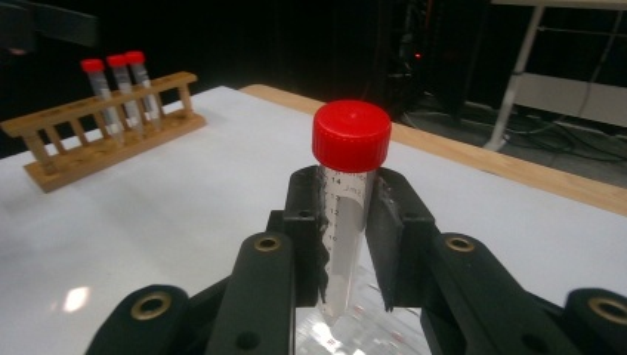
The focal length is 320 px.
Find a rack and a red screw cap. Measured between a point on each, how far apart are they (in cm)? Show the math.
Rack: at (55, 169), depth ≈ 40.4 cm
Red screw cap: at (133, 55), depth ≈ 42.1 cm
Offset in the image plane ≈ 17.6 cm
Depth offset = 42.1 − 40.4 = 1.7 cm
Straight-line distance = √(offset in the image plane² + depth offset²) = √(17.6² + 1.7²) = 17.7 cm
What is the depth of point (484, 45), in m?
1.791
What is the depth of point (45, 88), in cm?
96.0
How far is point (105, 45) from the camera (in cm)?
106.5
